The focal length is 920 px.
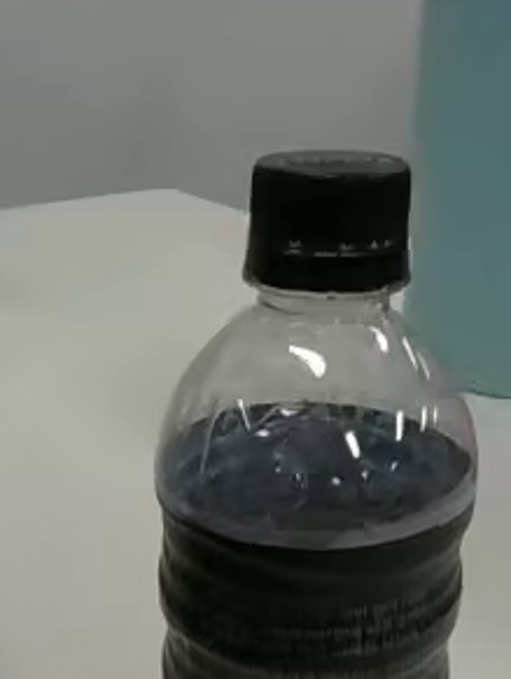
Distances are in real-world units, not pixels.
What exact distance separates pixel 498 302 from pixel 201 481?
383mm

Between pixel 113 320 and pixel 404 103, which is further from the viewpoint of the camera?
pixel 404 103

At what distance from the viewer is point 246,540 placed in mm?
171

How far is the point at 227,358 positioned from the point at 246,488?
0.03 meters

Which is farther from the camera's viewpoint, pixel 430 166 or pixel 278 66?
pixel 278 66

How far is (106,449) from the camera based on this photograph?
47.3 centimetres

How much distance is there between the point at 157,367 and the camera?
0.58m

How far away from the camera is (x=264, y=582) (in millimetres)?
172

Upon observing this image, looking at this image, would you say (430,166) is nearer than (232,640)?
No

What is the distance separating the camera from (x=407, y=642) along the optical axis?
18.1 centimetres

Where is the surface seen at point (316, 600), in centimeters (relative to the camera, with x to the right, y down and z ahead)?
(1.2, 5.0, 17.1)

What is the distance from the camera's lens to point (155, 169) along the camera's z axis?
171.0cm

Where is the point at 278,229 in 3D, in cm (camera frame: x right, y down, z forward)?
(0.4, -1.9, 17.2)

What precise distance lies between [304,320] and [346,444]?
0.03m

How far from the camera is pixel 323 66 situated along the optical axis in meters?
1.88

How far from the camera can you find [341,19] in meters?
1.87

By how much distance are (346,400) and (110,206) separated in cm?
89.8

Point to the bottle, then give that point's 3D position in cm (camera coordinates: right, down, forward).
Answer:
[320, 568], at (1.2, 4.3, 16.9)
